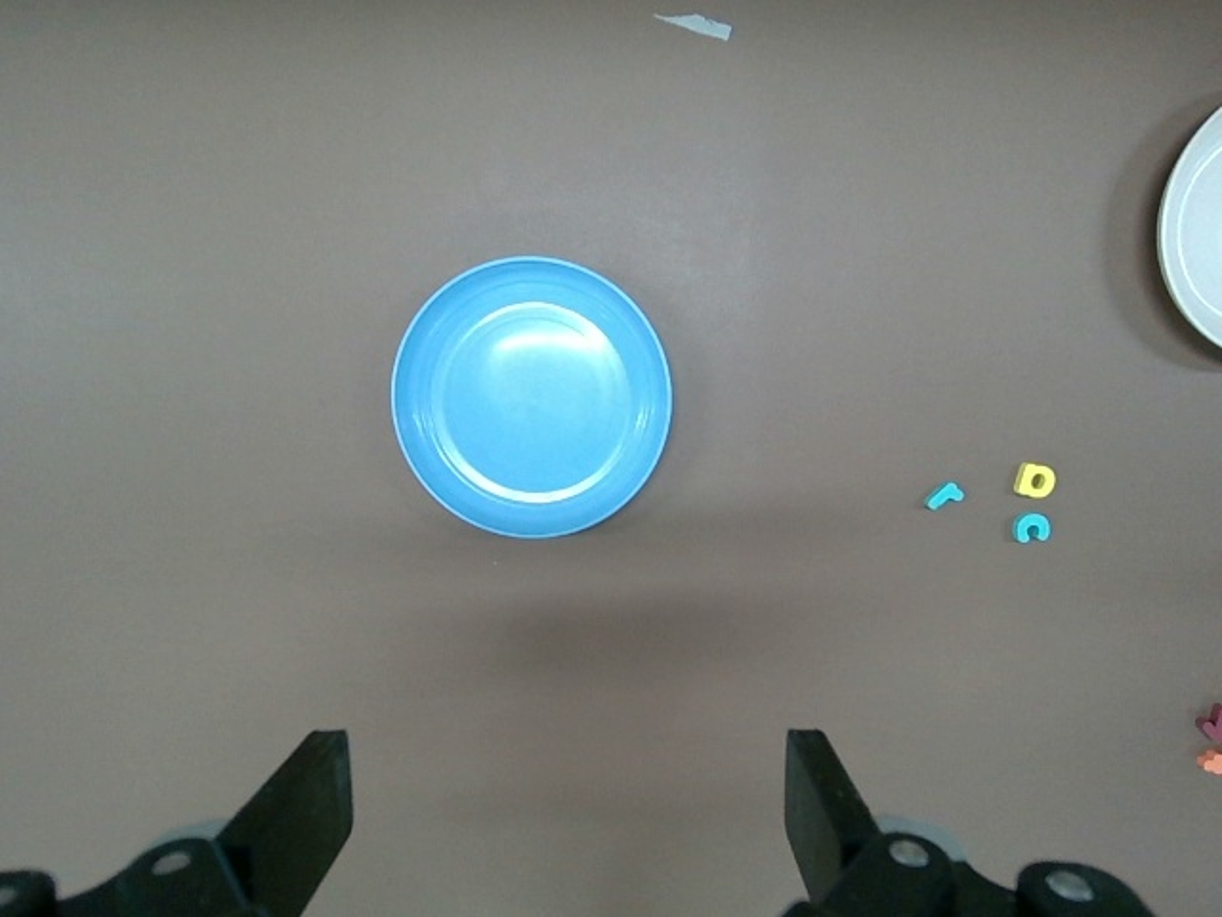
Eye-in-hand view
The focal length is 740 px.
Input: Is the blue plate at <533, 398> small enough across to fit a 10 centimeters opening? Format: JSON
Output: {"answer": false}
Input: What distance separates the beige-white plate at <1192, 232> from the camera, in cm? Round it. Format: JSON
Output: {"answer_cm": 52}
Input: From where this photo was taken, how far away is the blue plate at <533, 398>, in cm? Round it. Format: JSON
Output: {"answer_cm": 54}
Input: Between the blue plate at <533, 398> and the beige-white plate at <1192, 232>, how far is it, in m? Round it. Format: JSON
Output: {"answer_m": 0.49}
